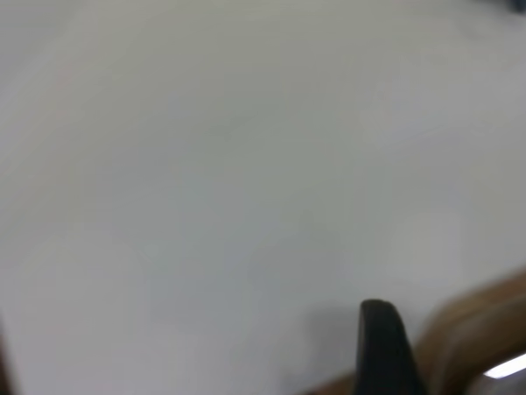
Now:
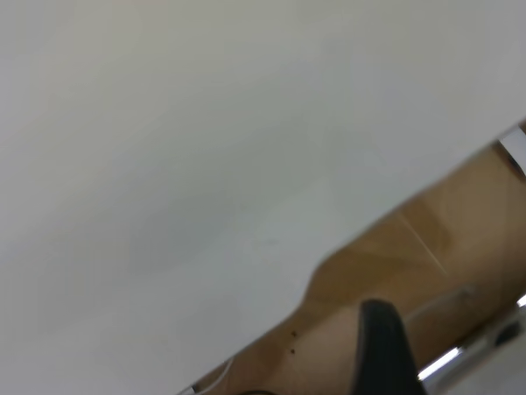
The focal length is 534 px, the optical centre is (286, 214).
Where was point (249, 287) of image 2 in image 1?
hidden
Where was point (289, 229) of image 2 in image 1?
[414, 276]
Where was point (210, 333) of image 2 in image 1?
[338, 353]
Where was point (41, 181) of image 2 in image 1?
[213, 206]
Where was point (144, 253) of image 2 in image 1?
[291, 279]
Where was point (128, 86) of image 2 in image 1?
[289, 130]
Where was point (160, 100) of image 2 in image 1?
[315, 146]
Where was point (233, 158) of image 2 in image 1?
[372, 206]
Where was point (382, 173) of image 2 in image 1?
[508, 238]
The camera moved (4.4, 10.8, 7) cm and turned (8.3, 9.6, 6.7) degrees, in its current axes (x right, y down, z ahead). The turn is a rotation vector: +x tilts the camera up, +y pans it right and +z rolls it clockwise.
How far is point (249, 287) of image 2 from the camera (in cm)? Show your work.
Same point in image 1: hidden, so can't triangulate
Estimated depth: about 41.7 cm
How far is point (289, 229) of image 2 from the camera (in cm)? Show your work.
Same point in image 1: (414, 276)
Lens distortion: small
With the camera's turn undone = (414, 276) rotated by (-8.3, -9.6, -6.7) degrees = (335, 343)
Parallax in y = 343 - 229 = 114 px
Pixels from centre = 343 - 214 = 129 px
Depth = (focal length * move down - pixels from centre * move ahead) / parallax = (534 * 10.8 - 129 * 7) / 114 = (5767.2 - 903) / 114 = 4864.2 / 114 = 42.7 cm
